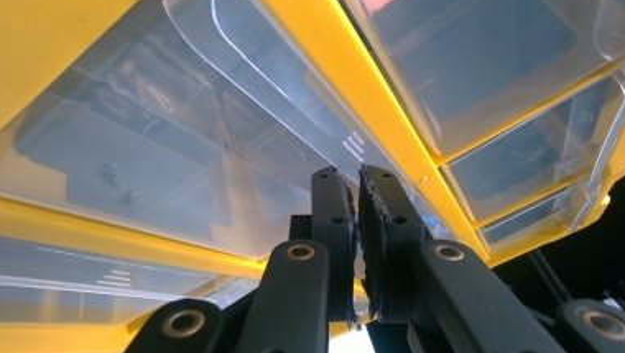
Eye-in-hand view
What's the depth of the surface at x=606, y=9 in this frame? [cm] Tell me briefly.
11.1 centimetres from the camera.
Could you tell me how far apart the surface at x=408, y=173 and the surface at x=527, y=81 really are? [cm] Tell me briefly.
About 5.4 centimetres.
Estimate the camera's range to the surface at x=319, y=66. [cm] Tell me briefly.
Around 7.1 centimetres.
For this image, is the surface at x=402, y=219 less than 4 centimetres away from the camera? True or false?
false
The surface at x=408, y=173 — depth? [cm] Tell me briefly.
Looks like 14.2 centimetres.
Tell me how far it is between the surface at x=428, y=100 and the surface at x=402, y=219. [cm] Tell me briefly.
The distance is about 5.8 centimetres.
